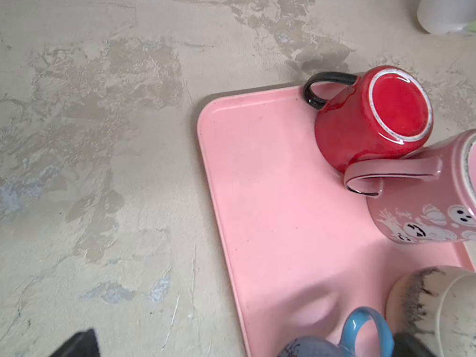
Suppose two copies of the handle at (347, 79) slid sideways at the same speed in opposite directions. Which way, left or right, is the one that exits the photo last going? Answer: left
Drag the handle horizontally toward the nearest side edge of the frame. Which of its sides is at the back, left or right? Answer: left
